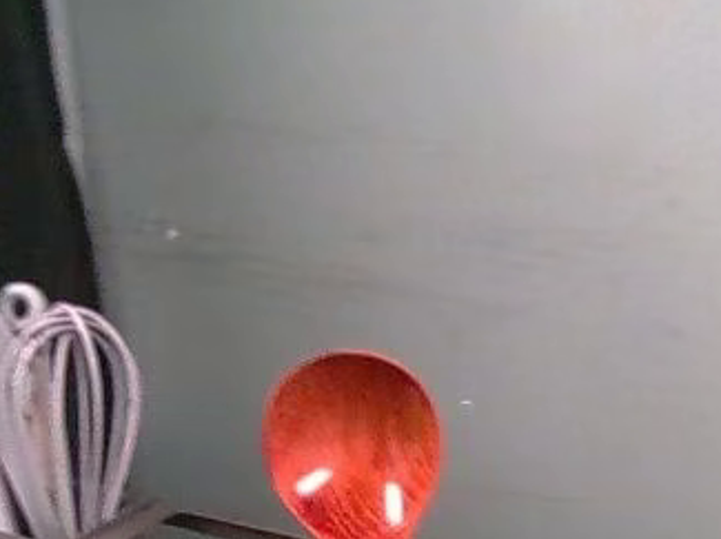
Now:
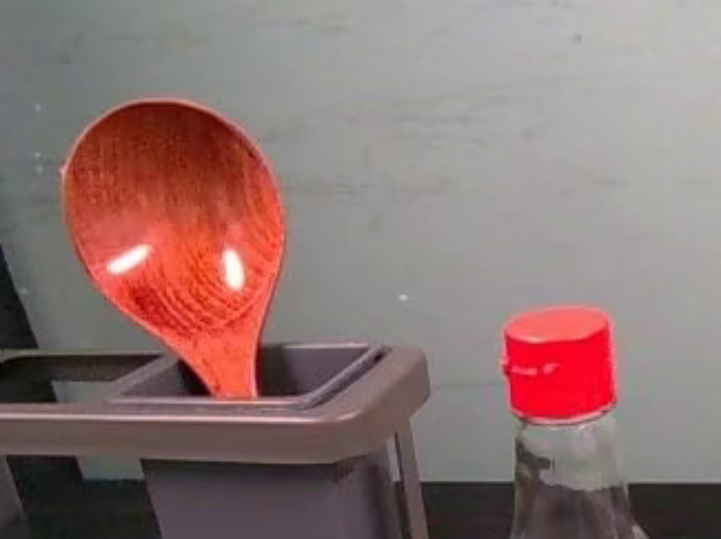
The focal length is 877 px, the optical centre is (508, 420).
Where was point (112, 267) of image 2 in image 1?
[296, 486]
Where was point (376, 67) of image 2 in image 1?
[480, 195]
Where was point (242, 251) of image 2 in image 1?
[404, 482]
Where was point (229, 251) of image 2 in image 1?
[393, 482]
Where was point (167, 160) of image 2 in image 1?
[353, 396]
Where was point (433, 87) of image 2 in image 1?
[530, 222]
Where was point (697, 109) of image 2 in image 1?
out of view
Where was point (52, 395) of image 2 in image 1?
out of view
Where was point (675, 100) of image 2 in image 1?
out of view
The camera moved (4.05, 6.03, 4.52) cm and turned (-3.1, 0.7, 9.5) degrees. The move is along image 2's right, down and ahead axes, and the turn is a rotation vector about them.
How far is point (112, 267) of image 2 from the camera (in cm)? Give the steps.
Match in image 1: (296, 486)
Lens distortion: small
With the camera's turn undone = (296, 486) rotated by (3.1, -0.7, -9.5) degrees = (295, 474)
Disparity in y = 474 - 267 = 207 px
Pixels from centre = 474 - 420 = 54 px
Depth = (focal length · move down - pixels from centre · move ahead) / disparity = (877 · 6.03 - 54 · 4.52) / 207 = (5288.31 - 244.08) / 207 = 5044.23 / 207 = 24.4 cm
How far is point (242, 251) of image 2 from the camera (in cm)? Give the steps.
Match in image 1: (404, 482)
Lens distortion: small
With the camera's turn undone = (404, 482) rotated by (3.1, -0.7, -9.5) degrees = (401, 452)
Disparity in y = 452 - 251 = 201 px
Pixels from centre = 452 - 420 = 32 px
Depth = (focal length · move down - pixels from centre · move ahead) / disparity = (877 · 6.03 - 32 · 4.52) / 201 = (5288.31 - 144.64) / 201 = 5143.67 / 201 = 25.6 cm
